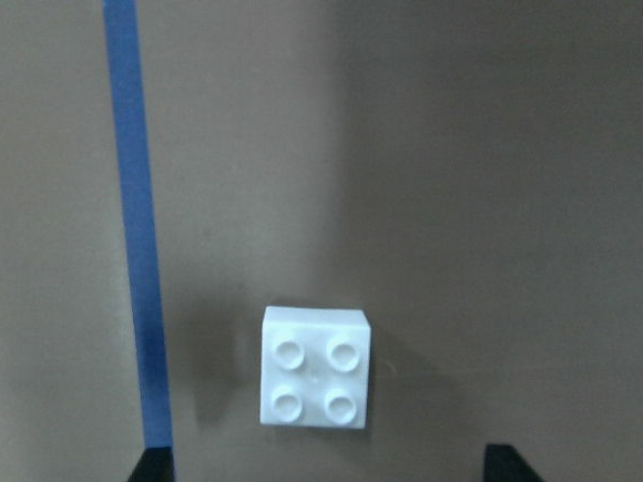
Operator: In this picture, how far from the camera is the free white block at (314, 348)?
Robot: Roughly 15.7 cm.
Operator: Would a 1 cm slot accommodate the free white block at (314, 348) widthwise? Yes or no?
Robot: No
